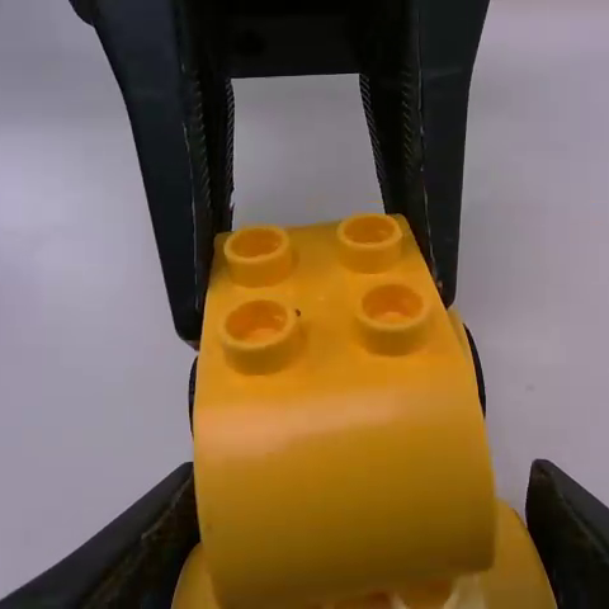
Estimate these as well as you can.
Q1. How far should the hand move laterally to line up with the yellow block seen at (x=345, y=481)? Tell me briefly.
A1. 3 millimeters to the left, roughly.

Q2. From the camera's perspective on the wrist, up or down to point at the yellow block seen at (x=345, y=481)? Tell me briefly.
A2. Up in the wrist-cam view.

